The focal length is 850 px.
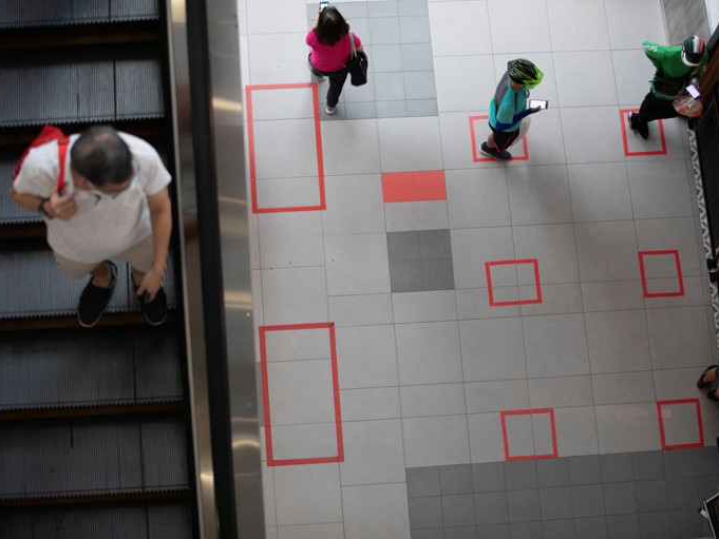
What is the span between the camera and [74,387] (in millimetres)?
4281

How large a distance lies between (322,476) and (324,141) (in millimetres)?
2714

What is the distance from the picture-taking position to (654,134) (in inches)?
282

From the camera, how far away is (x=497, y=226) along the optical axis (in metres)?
6.99

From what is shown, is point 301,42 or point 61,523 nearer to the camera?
point 61,523

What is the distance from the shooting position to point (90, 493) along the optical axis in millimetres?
4244

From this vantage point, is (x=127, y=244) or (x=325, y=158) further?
(x=325, y=158)

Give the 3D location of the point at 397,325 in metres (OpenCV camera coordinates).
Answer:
(0.31, 0.45, 6.83)

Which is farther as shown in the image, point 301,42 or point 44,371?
point 301,42

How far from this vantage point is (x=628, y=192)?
7.09 metres

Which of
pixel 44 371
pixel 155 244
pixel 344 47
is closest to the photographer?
pixel 155 244

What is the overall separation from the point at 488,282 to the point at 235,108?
136 inches

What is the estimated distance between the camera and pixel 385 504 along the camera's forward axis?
656 cm

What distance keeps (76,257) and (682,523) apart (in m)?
5.19

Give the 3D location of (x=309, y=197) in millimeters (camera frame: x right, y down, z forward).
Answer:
(-408, -591, 6991)

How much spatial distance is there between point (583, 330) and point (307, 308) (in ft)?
7.36

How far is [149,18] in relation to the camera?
438 cm

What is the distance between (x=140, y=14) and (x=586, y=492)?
4.76m

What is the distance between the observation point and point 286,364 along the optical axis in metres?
6.73

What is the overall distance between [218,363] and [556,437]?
3918mm

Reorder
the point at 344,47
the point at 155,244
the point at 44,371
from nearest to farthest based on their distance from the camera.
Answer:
the point at 155,244, the point at 44,371, the point at 344,47

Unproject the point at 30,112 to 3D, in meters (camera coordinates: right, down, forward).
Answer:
(-1.70, -0.81, 4.41)

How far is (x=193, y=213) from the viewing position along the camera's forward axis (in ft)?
12.7
